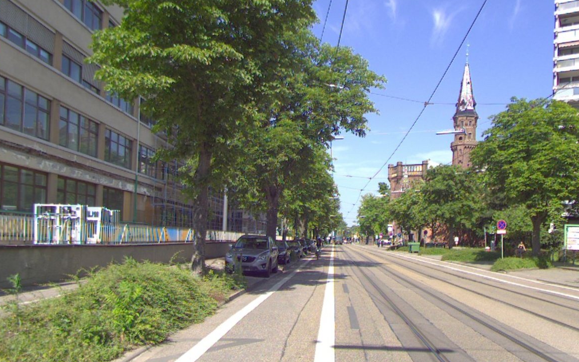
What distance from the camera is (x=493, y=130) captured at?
32.8 m

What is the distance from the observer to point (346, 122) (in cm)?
2484

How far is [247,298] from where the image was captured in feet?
35.7

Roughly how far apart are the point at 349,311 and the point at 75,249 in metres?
9.17

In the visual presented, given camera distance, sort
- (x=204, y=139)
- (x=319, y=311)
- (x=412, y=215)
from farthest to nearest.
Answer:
(x=412, y=215)
(x=204, y=139)
(x=319, y=311)

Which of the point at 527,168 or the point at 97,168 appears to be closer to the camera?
the point at 527,168

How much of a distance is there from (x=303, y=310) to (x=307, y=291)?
354cm

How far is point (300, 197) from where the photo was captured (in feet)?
143

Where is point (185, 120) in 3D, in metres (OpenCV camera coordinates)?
(-2.55, -1.40, 12.35)

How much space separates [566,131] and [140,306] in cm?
2902

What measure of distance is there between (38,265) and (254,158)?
42.3 feet

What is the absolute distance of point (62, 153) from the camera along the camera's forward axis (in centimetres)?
3075

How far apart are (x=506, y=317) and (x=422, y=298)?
9.23 feet

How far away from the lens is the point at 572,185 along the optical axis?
29193mm

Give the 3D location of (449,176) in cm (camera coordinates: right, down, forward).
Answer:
(1793, -42, 5543)

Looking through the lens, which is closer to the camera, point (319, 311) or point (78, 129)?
point (319, 311)

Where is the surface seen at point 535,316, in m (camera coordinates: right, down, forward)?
(4.70, 2.48, 9.19)

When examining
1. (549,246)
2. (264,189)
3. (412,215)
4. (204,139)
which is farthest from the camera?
(412,215)

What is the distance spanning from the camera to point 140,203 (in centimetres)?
4333

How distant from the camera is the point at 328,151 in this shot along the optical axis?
55.0m

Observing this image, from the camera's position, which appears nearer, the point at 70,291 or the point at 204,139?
the point at 70,291

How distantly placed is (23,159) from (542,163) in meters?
29.3

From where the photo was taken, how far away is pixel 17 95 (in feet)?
87.8
